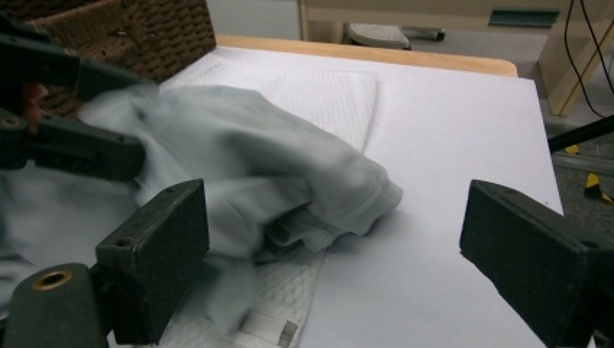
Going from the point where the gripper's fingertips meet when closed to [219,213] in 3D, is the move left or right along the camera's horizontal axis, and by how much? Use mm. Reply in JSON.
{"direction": "left", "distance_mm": 51}

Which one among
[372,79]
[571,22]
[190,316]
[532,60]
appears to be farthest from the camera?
[532,60]

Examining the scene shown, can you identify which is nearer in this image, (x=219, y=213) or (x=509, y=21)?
(x=219, y=213)

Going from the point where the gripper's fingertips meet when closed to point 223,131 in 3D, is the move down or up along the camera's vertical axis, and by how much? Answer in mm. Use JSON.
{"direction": "up", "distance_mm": 27}

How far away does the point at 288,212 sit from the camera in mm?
201

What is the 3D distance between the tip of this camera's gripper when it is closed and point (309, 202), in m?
0.080

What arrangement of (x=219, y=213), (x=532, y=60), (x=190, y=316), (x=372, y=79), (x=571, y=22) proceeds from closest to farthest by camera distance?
(x=219, y=213), (x=190, y=316), (x=372, y=79), (x=571, y=22), (x=532, y=60)

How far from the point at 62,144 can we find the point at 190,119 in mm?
53

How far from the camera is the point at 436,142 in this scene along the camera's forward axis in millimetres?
291

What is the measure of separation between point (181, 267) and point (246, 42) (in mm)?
519

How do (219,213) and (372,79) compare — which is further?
(372,79)

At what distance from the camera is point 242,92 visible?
18.8 centimetres

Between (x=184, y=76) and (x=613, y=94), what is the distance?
1585 millimetres

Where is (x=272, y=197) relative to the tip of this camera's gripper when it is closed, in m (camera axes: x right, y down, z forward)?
(-0.027, 0.007, 0.061)

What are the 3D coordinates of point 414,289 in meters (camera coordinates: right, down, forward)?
(0.065, 0.070, 0.189)

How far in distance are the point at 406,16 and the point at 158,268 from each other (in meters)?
1.518

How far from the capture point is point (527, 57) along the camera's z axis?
5.304ft

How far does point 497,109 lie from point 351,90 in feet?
0.505

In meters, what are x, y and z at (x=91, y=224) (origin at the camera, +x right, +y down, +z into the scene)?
(-0.110, 0.026, 0.160)

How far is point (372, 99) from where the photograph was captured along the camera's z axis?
1.124ft

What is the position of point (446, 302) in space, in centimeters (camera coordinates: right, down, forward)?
(8.1, 7.5, 18.1)

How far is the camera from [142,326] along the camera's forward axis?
6.5cm

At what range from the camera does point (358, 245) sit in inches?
8.45

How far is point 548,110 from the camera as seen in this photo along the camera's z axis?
1355mm

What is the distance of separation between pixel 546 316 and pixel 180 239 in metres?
0.086

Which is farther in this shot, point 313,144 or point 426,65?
point 426,65

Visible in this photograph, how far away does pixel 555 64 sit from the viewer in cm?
134.9
